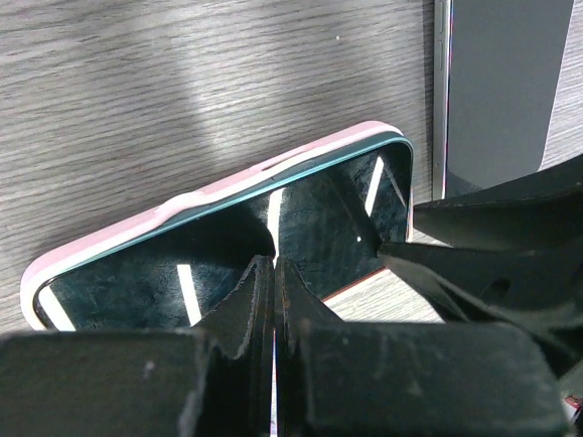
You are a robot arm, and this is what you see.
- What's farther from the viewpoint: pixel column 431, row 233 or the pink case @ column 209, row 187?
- Pixel column 431, row 233
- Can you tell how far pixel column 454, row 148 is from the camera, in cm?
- 19.1 cm
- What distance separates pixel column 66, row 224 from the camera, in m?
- 0.127 m
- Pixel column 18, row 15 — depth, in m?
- 0.099 m
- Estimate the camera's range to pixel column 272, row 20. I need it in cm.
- 12.8 cm
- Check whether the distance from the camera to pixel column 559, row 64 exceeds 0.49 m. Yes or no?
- No
